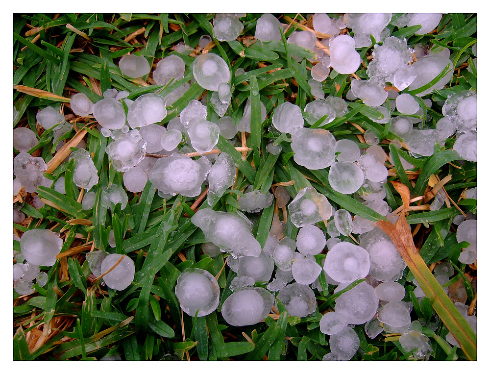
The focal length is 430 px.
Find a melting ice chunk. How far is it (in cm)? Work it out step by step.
Position in the image: (228, 231)
Edge pixels: (195, 213), (261, 251)
Size in pixels = sqrt((261 - 195)^2 + (251 - 213)^2) = 76 px
Physical size: about 3.9 cm
Distance = focal length * physical size / size in pixels = 430 * 3.9 / 76 = 22.1 cm
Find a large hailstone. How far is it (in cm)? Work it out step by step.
Position in the image: (180, 175)
Edge pixels: (149, 176), (208, 173)
Size in pixels = sqrt((208 - 149)^2 + (176 - 173)^2) = 59 px
Physical size: about 3.1 cm
Distance = focal length * physical size / size in pixels = 430 * 3.1 / 59 = 22.6 cm
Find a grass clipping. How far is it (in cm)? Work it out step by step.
Position in the image: (428, 279)
Edge pixels: (392, 182), (473, 360)
Size in pixels = sqrt((473 - 392)^2 + (360 - 182)^2) = 196 px
Physical size: about 10.5 cm
Distance = focal length * physical size / size in pixels = 430 * 10.5 / 196 = 23.0 cm
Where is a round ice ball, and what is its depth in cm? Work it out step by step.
Position in the image: (197, 291)
Edge pixels: (187, 268), (207, 314)
Size in pixels = sqrt((207 - 187)^2 + (314 - 268)^2) = 50 px
Physical size: about 2.6 cm
Distance = focal length * physical size / size in pixels = 430 * 2.6 / 50 = 22.4 cm
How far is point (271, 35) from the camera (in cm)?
24.9
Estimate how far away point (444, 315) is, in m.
0.228
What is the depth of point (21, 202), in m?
0.242
